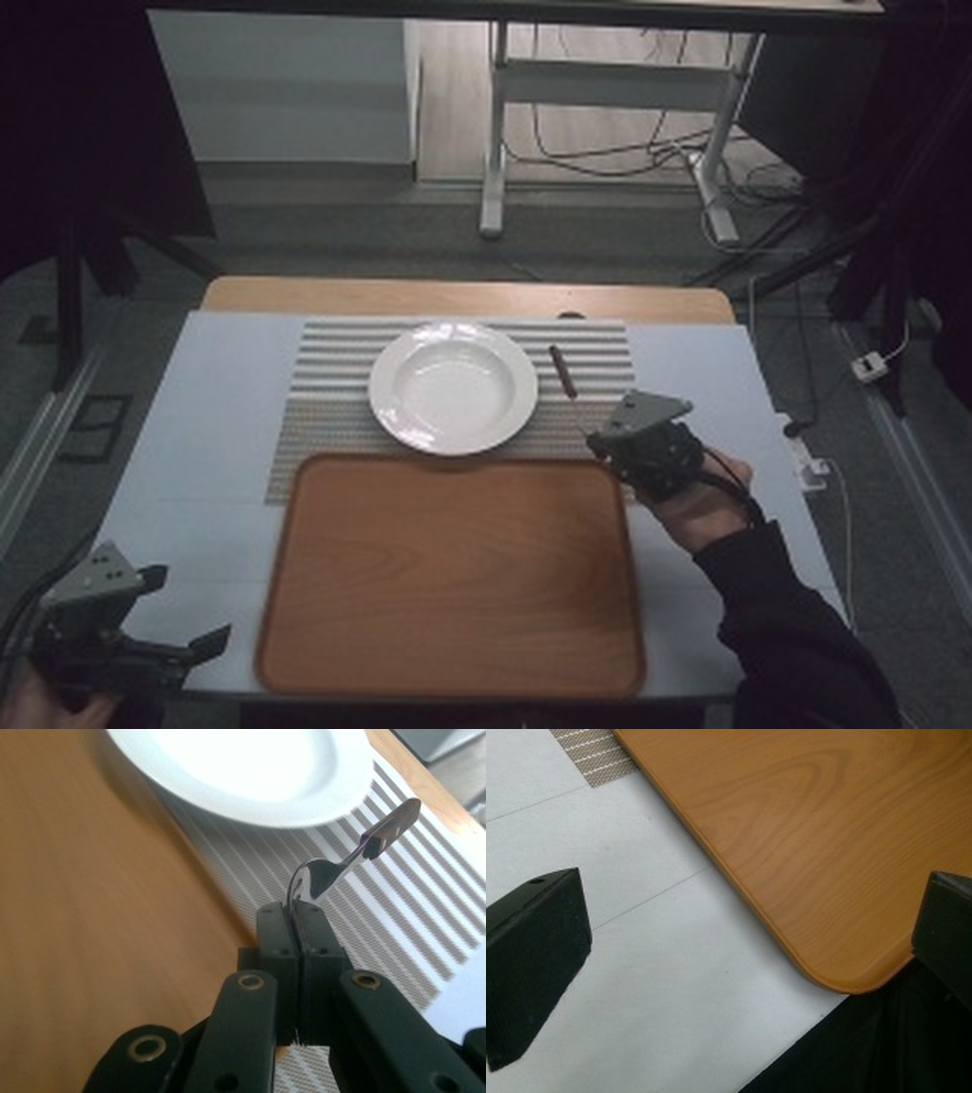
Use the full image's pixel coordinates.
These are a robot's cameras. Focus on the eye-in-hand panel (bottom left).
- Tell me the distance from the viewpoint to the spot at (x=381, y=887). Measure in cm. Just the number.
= 24.9
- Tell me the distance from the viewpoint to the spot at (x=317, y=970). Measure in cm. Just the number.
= 8.0
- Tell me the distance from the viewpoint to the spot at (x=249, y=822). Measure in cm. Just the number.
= 19.7
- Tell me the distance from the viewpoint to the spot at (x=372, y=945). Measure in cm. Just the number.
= 22.4
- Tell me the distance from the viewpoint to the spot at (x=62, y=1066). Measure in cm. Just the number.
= 14.7
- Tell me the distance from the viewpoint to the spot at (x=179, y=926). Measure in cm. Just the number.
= 18.7
